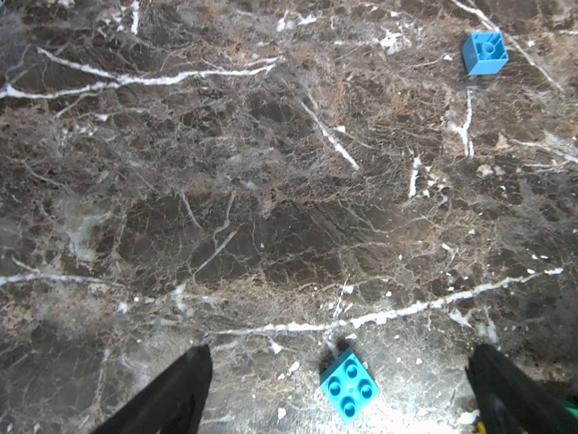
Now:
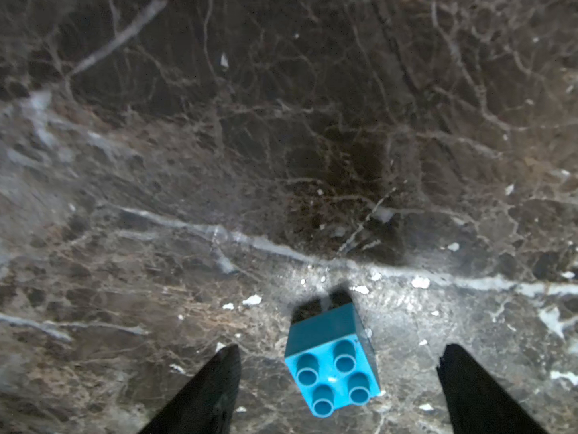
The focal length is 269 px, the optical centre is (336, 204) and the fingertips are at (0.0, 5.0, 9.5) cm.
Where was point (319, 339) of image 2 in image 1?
[336, 366]
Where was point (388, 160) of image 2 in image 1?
[342, 263]
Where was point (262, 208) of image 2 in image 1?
[290, 307]
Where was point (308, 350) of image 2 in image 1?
[332, 374]
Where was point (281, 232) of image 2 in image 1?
[301, 317]
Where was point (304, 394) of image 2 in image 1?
[337, 407]
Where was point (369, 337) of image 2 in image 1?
[367, 368]
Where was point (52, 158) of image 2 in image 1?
[183, 316]
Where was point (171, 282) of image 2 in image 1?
[246, 371]
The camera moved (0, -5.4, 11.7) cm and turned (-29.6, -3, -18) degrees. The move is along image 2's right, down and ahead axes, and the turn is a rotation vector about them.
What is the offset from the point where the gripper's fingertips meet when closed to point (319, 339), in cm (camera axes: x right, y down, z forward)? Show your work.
Match in image 1: (336, 366)
Lens distortion: small
Without the rotation = (336, 366) rotated by (29.6, 3, 18) degrees = (326, 208)
Disparity in y = 208 - 339 = -131 px
Pixels from centre = 208 - 204 = 4 px
Depth = (focal length * move down - pixels from centre * move ahead) / disparity = (269 * (-5.4) - 4 * 11.7) / (-131) = (-1452.6 - 46.8) / (-131) = -1499.4 / (-131) = 11.4 cm
Right of the camera: about -0.7 cm
Down from the camera: about 5.4 cm
From the fingertips = (right, down, depth) - fingertips = (-0.7, 5.4, 11.4) - (0.0, 5.0, 9.5) = (-0.7, 0.4, 1.9) cm
Is that point where the fingertips would close? no
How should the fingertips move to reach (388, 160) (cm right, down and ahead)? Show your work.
Match in image 1: (342, 263)
Lens distortion: small, but non-square pixels can throw off triangulation
Depth by eye: about 10.7 cm
Right of the camera: about 2.1 cm
Down from the camera: about -1.6 cm
From the fingertips = (right, down, depth) - fingertips = (2.1, -1.6, 10.7) - (0.0, 5.0, 9.5) = (2.1, -6.6, 1.2) cm
Is that point where the fingertips would close? no
